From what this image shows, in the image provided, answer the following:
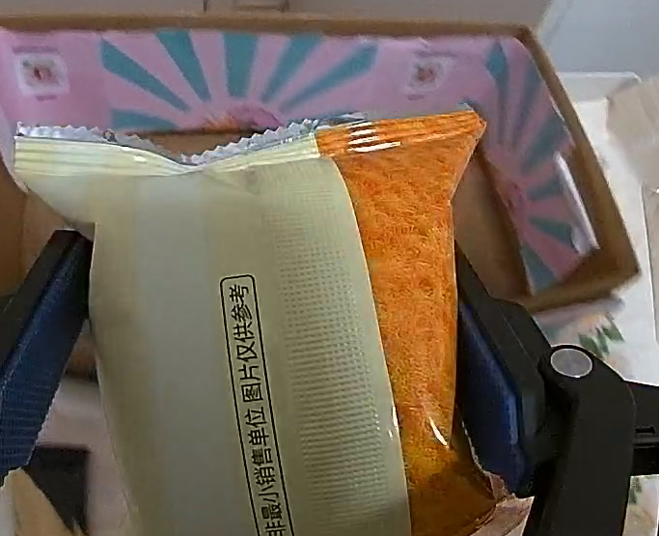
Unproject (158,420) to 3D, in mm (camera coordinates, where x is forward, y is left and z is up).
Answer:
(95, 27, -27)

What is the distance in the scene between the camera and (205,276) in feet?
0.318

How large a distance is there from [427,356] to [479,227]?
0.952 feet

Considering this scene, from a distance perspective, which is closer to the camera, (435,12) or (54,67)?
(54,67)

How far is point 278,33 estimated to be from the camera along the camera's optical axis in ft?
0.954

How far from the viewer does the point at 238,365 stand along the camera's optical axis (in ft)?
0.308

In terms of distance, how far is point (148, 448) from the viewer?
0.315 ft

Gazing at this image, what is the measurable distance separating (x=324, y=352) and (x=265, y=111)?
0.275 m

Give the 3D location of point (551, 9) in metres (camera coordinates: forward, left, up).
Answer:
(0.382, -0.167, 0.176)

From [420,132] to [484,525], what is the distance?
3.30 inches

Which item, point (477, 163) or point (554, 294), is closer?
point (554, 294)

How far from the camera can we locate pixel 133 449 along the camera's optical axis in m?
0.098

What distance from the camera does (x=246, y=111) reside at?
342mm

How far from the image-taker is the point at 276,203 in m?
0.100

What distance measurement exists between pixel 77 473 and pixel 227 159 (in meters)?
0.233

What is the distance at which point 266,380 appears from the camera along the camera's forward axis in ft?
0.307

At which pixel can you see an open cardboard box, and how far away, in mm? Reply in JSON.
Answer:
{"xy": [563, 119], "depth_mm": 301}

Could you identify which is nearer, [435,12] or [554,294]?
[554,294]
